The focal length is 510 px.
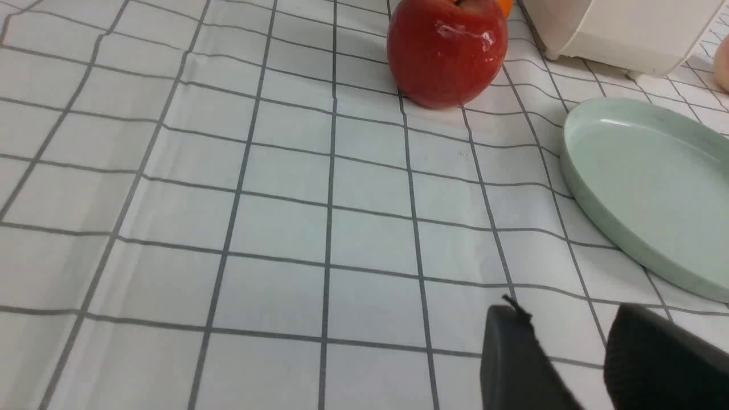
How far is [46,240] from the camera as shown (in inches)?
8.03

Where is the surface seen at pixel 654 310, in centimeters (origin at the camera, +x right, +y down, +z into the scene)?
(15.0, 5.2, 27.1)

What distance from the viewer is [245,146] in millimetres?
265

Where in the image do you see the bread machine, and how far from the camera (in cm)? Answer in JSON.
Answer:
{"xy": [621, 31], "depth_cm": 41.1}

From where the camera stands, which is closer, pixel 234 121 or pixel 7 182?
pixel 7 182

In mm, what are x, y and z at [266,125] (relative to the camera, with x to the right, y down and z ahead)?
(-55, -47, 279)

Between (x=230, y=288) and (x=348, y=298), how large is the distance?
0.163 ft

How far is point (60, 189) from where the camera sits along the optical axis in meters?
0.22

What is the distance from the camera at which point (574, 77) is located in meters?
0.43

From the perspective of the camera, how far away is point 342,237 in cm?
24.3

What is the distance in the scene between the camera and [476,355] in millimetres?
223

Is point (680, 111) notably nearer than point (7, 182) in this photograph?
No

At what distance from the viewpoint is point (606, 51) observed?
425 millimetres

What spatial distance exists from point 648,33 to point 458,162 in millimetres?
234

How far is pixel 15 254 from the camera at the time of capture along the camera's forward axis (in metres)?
0.20

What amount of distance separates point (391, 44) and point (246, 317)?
0.19 metres

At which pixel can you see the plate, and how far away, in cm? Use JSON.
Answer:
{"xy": [643, 188], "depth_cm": 33.9}

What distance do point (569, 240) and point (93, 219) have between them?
0.777ft

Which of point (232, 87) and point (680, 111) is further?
point (680, 111)
